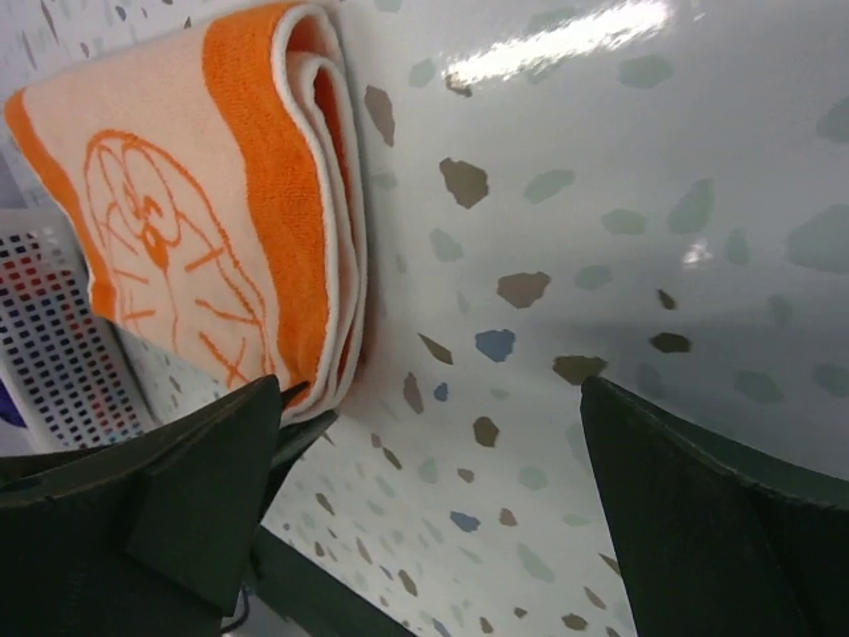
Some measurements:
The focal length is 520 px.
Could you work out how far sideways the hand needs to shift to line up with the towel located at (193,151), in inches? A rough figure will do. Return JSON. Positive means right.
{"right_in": -4}
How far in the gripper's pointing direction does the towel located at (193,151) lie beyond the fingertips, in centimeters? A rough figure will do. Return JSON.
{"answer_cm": 13}
